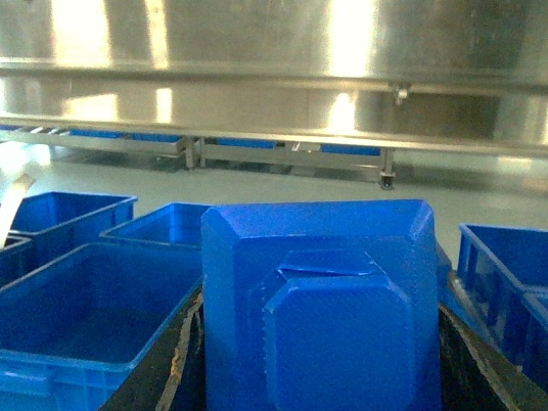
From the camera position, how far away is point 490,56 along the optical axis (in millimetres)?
210

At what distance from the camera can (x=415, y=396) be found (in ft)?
0.26

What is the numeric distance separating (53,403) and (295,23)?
0.54m

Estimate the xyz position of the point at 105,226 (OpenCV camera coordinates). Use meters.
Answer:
(-0.486, 0.061, 1.200)

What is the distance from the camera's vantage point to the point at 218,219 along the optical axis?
0.08 meters

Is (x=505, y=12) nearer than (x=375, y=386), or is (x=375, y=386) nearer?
(x=375, y=386)

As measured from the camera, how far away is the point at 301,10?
0.705ft

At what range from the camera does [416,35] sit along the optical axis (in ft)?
0.69

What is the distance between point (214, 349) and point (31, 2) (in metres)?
0.27

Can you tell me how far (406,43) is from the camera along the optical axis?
21.2 cm

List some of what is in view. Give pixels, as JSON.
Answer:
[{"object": "empty blue bin", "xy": [54, 331]}]

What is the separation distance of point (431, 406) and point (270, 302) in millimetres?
44

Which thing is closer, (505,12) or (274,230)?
(274,230)

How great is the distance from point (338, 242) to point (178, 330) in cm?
3.1

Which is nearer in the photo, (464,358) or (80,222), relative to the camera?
(464,358)

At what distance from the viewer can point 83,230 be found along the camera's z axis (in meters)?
1.11

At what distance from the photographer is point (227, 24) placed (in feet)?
0.74

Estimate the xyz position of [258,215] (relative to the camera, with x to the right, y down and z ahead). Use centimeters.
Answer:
(-0.3, 0.2, 8.0)
